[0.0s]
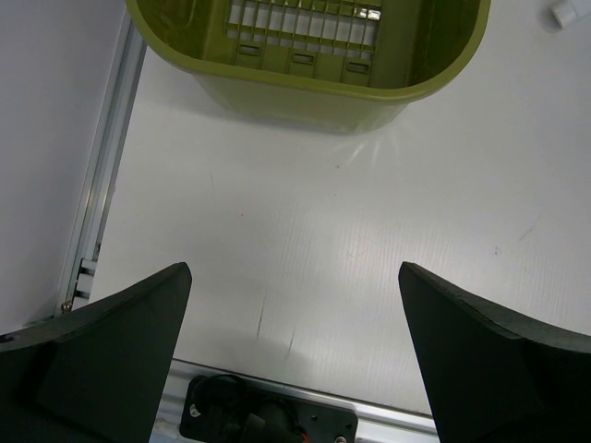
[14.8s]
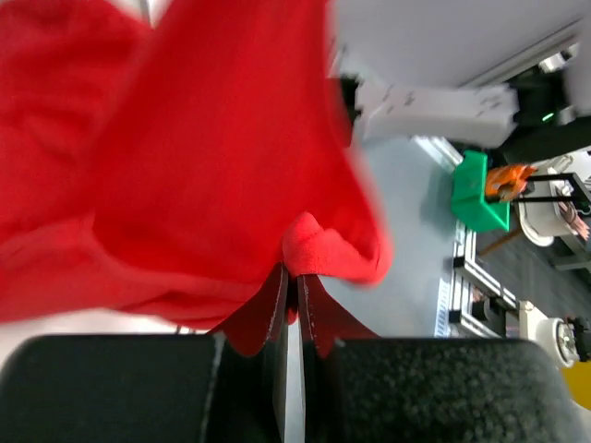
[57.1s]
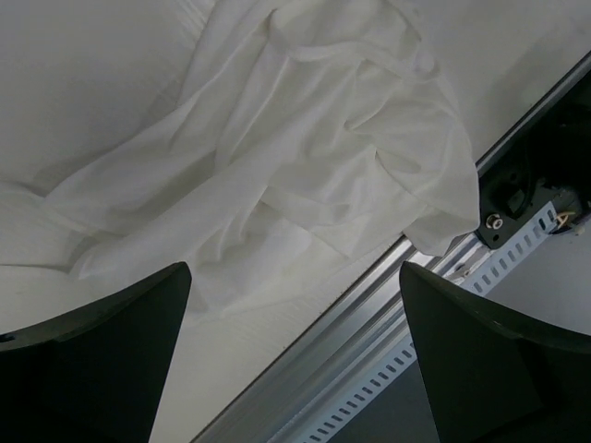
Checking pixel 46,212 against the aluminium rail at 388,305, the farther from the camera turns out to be the aluminium rail at 388,305.
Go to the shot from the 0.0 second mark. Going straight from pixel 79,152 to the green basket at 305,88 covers 0.33 metres.
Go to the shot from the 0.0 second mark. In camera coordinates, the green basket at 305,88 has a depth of 0.26 metres.
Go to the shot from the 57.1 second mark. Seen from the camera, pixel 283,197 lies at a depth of 0.23 metres.
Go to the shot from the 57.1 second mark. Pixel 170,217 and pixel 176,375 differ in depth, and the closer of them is pixel 170,217.
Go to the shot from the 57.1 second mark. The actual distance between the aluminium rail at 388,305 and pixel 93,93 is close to 0.28 metres.
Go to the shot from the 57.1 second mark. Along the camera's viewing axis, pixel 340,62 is 0.21 metres out.
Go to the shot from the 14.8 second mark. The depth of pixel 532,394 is 0.03 metres.
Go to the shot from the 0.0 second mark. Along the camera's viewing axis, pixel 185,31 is 0.36 metres out.
